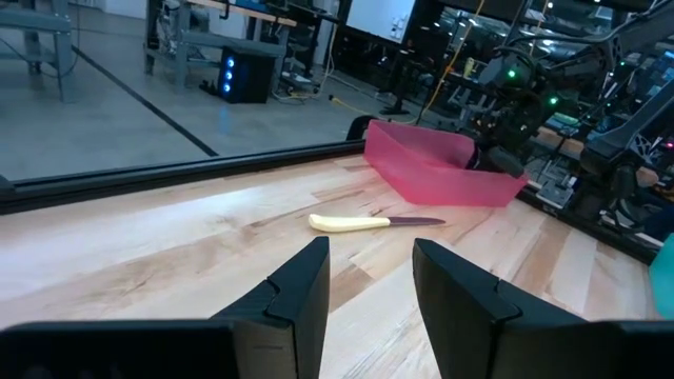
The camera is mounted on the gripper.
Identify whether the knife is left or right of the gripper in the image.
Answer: Left
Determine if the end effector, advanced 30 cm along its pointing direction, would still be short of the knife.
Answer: No
